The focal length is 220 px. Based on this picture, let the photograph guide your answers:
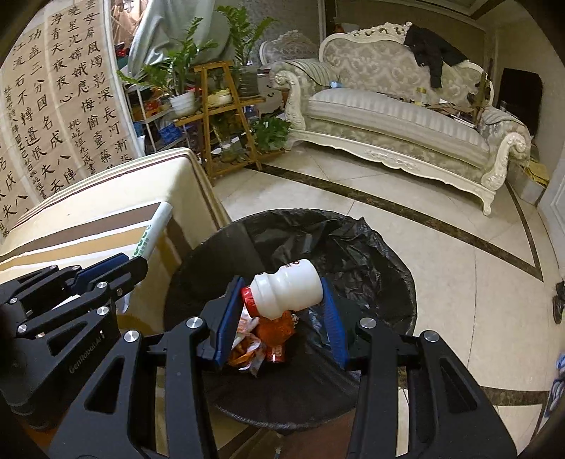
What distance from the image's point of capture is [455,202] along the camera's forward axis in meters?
1.123

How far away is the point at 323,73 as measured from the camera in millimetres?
1387

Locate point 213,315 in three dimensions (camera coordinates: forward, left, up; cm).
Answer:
(8.4, 2.9, -3.7)

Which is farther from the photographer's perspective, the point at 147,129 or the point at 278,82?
the point at 278,82

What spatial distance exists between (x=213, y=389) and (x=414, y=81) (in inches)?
80.90

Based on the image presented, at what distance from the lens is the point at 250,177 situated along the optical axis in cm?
141.2

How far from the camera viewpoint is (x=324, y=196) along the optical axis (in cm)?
124.0

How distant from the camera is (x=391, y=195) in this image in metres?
1.204

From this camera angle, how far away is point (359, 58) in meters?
1.373

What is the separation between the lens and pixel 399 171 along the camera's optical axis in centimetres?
137.6

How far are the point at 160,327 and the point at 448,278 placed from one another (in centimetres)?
108.1

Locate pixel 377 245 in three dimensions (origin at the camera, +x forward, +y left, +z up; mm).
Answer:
(242, -113, -20)

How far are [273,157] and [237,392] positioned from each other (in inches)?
62.18

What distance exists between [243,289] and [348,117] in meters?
1.401

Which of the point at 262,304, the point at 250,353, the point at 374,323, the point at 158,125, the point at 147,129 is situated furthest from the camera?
the point at 158,125

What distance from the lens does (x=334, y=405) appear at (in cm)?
13.7

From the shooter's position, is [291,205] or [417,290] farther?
[291,205]

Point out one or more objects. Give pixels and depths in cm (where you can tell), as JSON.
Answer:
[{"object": "cream sofa", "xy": [396, 120], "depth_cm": 105.6}, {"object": "red cap", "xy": [250, 302], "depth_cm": 10.4}, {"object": "wooden plant stand", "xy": [222, 110], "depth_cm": 108.8}, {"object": "open bin", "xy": [212, 268], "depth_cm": 28.3}, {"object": "calligraphy wall hanging", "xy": [53, 116]}]
